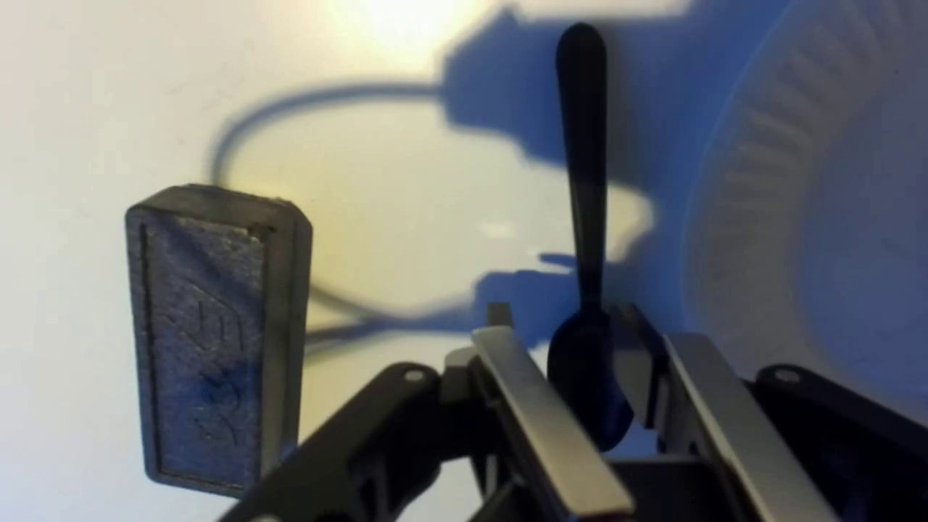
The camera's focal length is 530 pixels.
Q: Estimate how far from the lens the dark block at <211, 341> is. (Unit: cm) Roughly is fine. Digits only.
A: 19
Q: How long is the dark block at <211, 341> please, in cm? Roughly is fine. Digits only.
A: 12
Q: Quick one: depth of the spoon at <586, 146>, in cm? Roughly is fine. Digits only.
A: 17
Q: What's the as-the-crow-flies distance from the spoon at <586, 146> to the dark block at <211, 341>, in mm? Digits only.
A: 148
